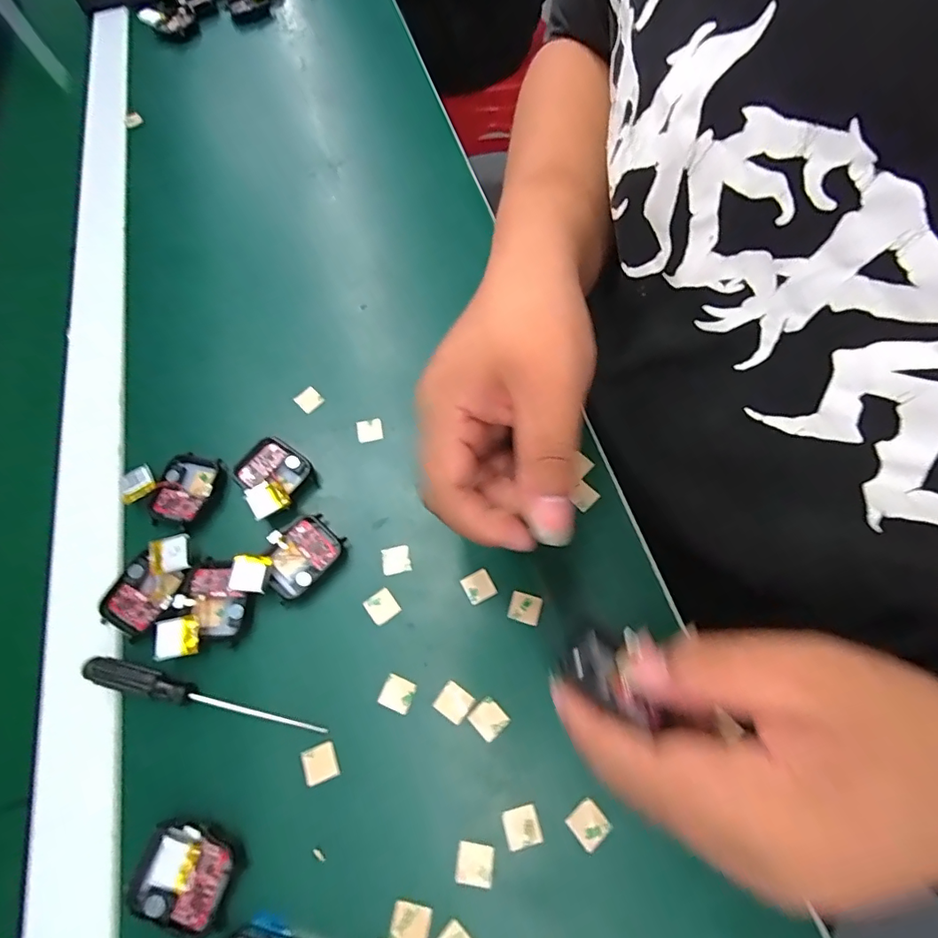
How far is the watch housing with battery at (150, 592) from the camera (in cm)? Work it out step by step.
Edges: (189, 536), (115, 627)
Actual span across the line of sight ≈ 6.6 cm
Span in pixels = √((189 − 115)² + (627 − 536)²) = 117 px
Focal length ≈ 500 px
Distance = focal length × actual span ÷ span in pixels = 500 × 6.6 ÷ 117 = 28.2 cm
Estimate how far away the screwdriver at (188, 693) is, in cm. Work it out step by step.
Edges: (82, 665), (324, 727)
Actual span across the line of sight ≈ 12.9 cm
Span in pixels = √((324 − 82)² + (727 − 665)²) = 250 px
Distance = focal length × actual span ÷ span in pixels = 500 × 12.9 ÷ 250 = 25.8 cm
